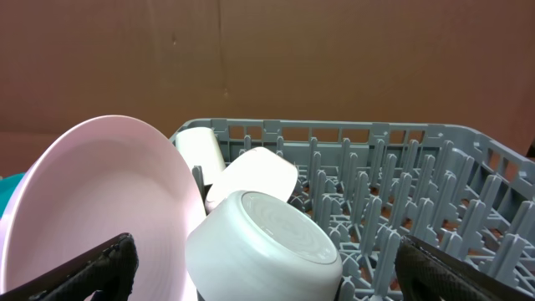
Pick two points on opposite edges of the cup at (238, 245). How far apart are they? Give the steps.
Physical size ≈ 10.8 cm
Opposite edges: (185, 245), (334, 245)
Apparent size = 334 - 185 = 149 px
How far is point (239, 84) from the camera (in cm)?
59.2
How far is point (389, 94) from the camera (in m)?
0.565
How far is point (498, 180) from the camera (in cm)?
31.8
